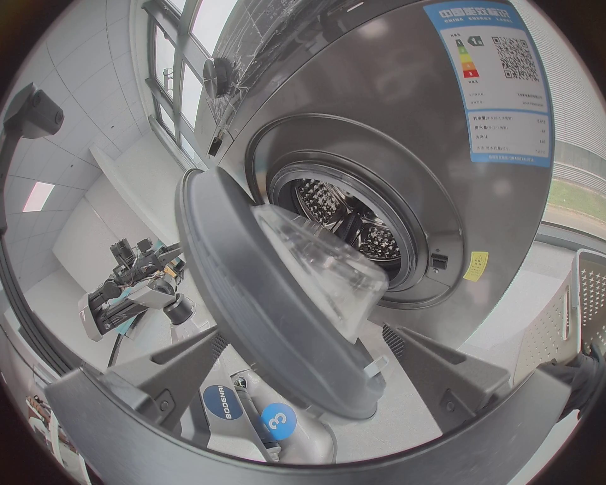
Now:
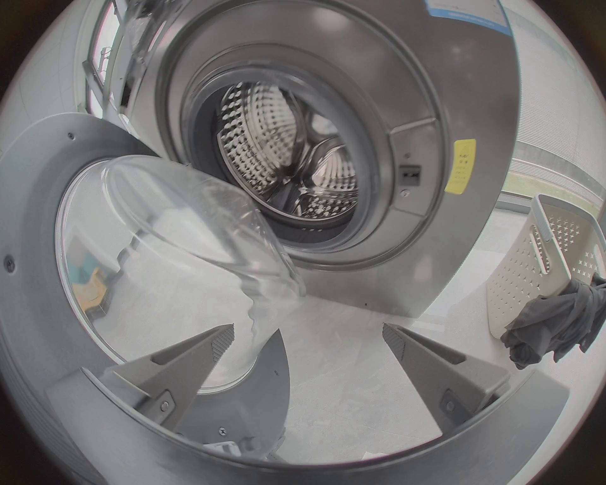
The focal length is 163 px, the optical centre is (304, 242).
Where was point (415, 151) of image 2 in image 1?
[444, 248]
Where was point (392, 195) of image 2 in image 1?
[426, 270]
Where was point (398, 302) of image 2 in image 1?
[432, 338]
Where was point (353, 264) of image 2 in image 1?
[396, 303]
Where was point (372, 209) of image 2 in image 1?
[411, 274]
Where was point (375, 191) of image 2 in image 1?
[413, 264]
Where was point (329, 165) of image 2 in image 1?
hidden
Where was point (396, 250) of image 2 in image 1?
[429, 302]
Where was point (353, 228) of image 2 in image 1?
[397, 281]
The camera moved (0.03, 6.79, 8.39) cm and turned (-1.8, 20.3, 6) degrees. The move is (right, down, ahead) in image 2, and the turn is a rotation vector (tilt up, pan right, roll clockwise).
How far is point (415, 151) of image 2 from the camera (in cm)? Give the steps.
Match in image 1: (444, 248)
Lens distortion: too large to triangulate
Depth by eye: about 11.4 cm
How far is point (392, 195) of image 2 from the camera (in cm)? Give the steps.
Match in image 1: (426, 270)
Lens distortion: too large to triangulate
Depth by eye: about 16.0 cm
